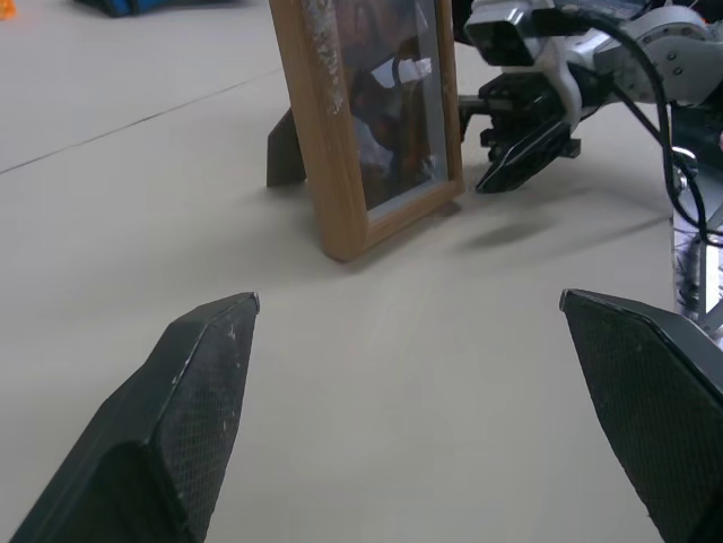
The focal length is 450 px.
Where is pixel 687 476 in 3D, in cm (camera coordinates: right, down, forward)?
(4.6, 2.9, 6.2)

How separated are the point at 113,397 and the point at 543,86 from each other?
0.945ft

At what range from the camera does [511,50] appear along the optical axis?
0.255 metres

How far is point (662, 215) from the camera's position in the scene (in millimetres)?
327

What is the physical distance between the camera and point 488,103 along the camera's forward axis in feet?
0.959

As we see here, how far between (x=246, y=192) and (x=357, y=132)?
0.092 meters

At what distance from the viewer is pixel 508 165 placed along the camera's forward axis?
0.899 feet

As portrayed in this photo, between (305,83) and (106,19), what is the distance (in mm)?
428

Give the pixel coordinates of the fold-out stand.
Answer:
[285, 148]

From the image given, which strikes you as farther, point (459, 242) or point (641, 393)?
point (459, 242)

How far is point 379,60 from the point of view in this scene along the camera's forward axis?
0.742 feet

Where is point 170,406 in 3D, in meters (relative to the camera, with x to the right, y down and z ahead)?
(-0.026, 0.018, 0.059)

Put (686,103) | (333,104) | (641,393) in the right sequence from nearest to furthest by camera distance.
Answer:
(641,393)
(333,104)
(686,103)

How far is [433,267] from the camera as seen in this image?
0.259 m

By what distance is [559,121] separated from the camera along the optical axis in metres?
0.277

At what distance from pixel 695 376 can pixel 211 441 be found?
0.238 feet

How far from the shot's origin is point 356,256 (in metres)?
0.243

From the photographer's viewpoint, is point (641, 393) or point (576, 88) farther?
point (576, 88)
